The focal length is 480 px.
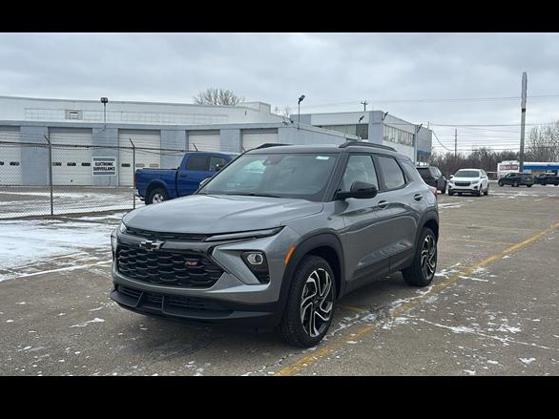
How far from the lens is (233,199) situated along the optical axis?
447cm

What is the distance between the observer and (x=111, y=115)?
51.0 m

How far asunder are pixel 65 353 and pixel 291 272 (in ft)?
6.50

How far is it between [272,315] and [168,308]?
81 cm

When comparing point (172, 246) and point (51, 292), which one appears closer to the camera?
point (172, 246)

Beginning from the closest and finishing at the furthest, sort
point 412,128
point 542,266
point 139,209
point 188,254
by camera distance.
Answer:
point 188,254
point 139,209
point 542,266
point 412,128

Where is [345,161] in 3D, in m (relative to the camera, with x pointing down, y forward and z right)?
(-0.49, 4.86, 0.68)

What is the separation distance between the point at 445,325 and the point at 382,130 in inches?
2171

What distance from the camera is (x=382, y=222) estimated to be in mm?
5107

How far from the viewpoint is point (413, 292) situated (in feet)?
19.6

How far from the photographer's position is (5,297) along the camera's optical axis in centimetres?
565

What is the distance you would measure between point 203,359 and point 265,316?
658 mm

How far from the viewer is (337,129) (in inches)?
2504

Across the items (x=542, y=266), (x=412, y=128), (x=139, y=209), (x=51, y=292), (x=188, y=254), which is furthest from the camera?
(x=412, y=128)

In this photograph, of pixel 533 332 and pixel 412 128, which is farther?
pixel 412 128

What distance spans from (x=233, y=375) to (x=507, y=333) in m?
2.68

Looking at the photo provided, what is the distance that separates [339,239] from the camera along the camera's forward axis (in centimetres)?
431

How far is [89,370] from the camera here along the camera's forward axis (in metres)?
3.60

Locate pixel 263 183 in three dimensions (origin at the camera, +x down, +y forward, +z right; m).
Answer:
(-0.26, 4.87, -0.16)

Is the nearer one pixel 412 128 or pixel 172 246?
pixel 172 246

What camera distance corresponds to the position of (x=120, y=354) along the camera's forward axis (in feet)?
12.8

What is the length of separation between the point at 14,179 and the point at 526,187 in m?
45.8

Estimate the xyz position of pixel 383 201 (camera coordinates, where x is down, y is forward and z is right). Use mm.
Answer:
(-84, 5210, 1131)
